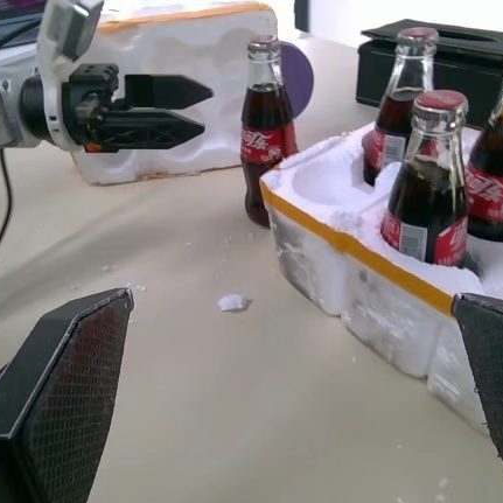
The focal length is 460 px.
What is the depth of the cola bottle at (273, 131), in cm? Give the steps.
Actual span ≈ 5.0 cm
Edges: (243, 131), (294, 131)
Span in pixels = 294 − 243 = 51 px
Distance = focal length × actual span ÷ span in pixels = 460 × 5.0 ÷ 51 = 45.1 cm
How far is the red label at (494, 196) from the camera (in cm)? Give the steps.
Actual span ≈ 2.9 cm
Edges: (489, 221), (499, 177)
Span in pixels = √((499 − 489)² + (221 − 177)²) = 45 px
Distance = focal length × actual span ÷ span in pixels = 460 × 2.9 ÷ 45 = 29.6 cm
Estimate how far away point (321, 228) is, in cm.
31.3
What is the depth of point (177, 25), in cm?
47.0
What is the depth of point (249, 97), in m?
0.410
